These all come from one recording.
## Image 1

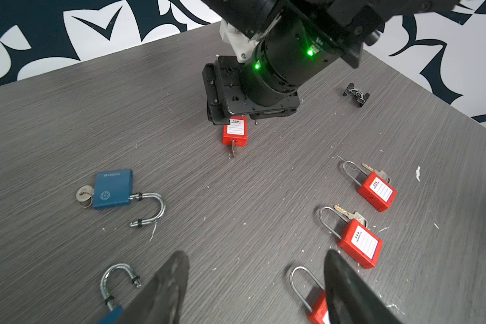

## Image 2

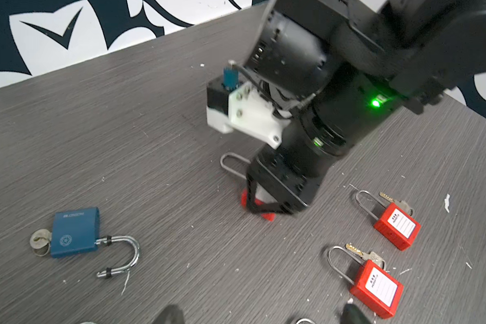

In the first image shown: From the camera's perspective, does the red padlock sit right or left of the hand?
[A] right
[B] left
[A] right
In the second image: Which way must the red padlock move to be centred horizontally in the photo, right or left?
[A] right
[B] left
[B] left
